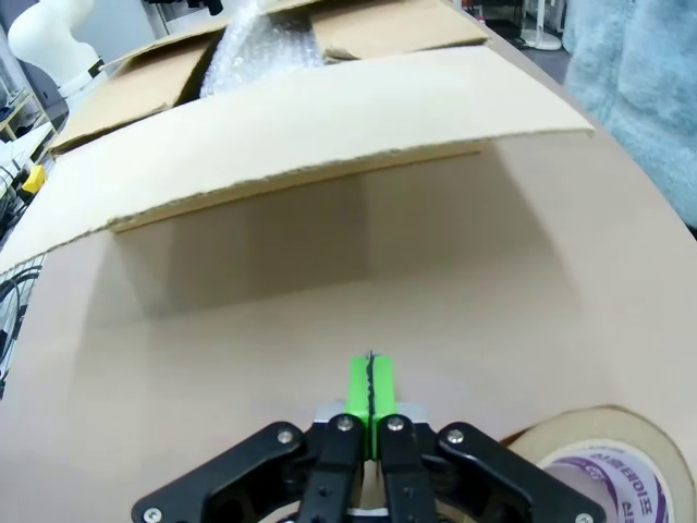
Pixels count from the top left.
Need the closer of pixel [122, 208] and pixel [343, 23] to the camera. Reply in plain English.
In the depth comparison of pixel [122, 208] and pixel [343, 23], the closer one is pixel [122, 208].

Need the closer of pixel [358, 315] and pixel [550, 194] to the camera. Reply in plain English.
In the depth comparison of pixel [358, 315] and pixel [550, 194], the closer one is pixel [358, 315].

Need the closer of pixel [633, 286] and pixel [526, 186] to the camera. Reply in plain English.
In the depth comparison of pixel [633, 286] and pixel [526, 186], the closer one is pixel [633, 286].

